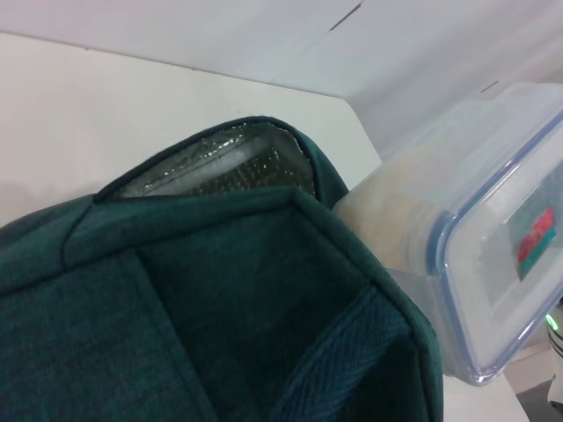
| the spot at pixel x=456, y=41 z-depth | 83.8 cm. |
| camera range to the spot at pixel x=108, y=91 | 44.9 cm. |
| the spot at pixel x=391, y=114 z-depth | 105.7 cm. |
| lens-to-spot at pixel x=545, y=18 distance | 93.8 cm. |
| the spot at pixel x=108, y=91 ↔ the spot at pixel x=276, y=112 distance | 25.3 cm. |
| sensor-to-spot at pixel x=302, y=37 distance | 59.8 cm. |
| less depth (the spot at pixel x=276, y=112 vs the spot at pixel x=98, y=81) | The spot at pixel x=98, y=81. |
